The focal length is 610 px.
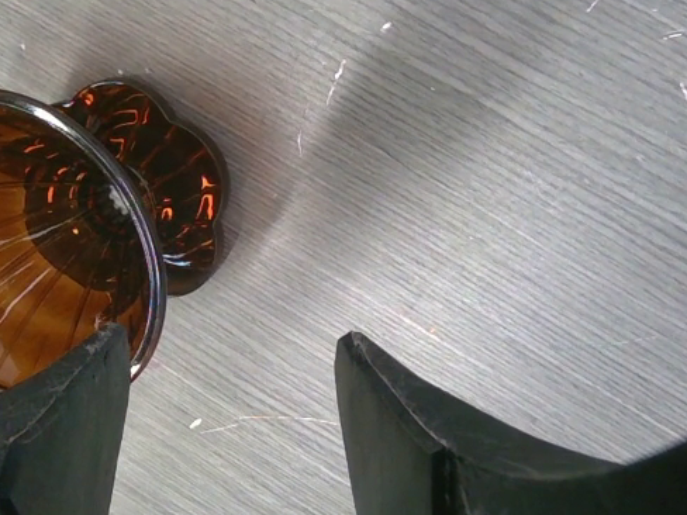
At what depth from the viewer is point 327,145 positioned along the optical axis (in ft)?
0.758

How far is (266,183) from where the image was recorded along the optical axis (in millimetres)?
240

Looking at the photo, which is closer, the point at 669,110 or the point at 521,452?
the point at 521,452

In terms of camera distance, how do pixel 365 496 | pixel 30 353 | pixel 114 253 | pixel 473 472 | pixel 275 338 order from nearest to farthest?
pixel 473 472 < pixel 365 496 < pixel 30 353 < pixel 114 253 < pixel 275 338

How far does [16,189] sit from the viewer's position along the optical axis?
210 millimetres

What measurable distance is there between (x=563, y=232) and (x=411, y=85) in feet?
0.247

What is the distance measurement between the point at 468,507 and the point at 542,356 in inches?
7.63

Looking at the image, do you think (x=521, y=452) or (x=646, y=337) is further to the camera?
(x=646, y=337)

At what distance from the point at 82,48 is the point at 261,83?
75 millimetres

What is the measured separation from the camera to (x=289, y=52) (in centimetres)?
22.1

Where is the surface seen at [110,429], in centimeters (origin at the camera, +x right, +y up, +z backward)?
(-4.8, -3.6, -12.0)

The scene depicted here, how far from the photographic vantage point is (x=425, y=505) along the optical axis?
7.9 centimetres

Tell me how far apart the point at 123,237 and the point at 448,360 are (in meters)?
0.140

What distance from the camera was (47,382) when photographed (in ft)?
0.320

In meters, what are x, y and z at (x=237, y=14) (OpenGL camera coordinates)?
(-0.039, 0.088, -0.219)

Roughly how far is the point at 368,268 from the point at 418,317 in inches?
1.12

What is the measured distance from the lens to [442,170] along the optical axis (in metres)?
0.229

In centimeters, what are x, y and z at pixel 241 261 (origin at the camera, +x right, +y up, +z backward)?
(-4.3, -0.1, -25.3)

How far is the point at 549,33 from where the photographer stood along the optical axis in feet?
0.685

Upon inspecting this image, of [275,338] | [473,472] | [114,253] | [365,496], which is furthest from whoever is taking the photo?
[275,338]

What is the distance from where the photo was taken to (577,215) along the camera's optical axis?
0.228 meters

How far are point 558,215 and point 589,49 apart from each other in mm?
55
